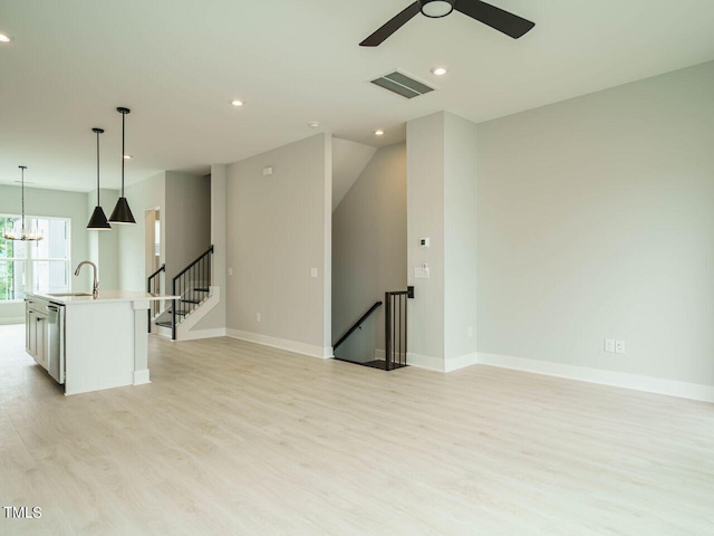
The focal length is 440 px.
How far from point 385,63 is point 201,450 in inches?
133

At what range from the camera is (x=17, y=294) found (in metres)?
9.91

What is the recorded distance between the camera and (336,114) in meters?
5.18

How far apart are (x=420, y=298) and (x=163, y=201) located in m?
5.69

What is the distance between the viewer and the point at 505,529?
79.4 inches

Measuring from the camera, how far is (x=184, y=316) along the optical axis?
305 inches

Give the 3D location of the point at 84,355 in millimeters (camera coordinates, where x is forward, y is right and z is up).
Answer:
(4324, -2676, -859)

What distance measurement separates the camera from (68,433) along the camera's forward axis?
10.6 feet

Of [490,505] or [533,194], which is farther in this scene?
[533,194]

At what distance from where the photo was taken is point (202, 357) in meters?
5.92

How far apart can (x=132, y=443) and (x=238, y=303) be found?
455 centimetres

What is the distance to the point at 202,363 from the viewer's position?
5586 millimetres

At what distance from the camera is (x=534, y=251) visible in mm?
5008

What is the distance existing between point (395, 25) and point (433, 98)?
2.26 metres

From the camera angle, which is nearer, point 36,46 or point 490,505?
point 490,505

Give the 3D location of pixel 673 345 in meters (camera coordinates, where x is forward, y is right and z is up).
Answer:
(4.07, 2.92, -0.72)

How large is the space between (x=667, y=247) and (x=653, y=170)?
0.74 m

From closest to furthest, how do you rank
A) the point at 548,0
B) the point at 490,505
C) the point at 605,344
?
the point at 490,505
the point at 548,0
the point at 605,344

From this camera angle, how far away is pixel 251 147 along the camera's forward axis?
671cm

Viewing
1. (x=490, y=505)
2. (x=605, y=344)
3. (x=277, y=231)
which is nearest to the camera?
(x=490, y=505)

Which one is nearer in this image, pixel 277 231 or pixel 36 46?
pixel 36 46

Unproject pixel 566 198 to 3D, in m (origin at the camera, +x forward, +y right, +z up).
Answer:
(4.76, 2.26, 0.75)

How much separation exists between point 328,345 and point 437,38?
394 centimetres
